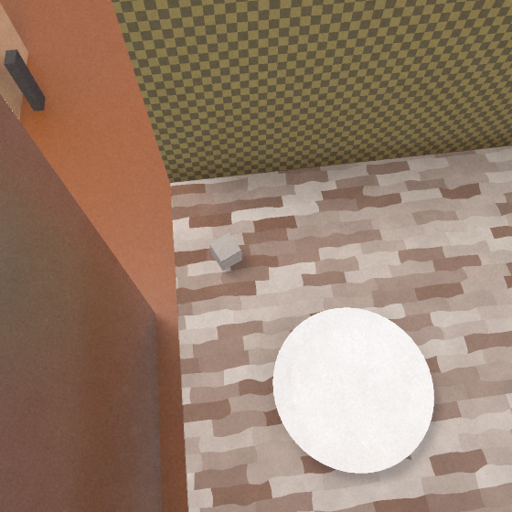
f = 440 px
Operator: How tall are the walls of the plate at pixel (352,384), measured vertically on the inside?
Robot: 2.1 cm
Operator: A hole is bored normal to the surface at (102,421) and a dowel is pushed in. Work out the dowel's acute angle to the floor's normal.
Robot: 90°
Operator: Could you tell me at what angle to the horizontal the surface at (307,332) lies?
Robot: 33°
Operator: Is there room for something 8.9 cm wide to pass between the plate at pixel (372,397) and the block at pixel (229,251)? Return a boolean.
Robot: true
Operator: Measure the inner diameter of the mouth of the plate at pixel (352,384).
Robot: 26.8 cm
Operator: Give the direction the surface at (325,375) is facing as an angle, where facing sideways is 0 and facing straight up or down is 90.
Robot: 90°
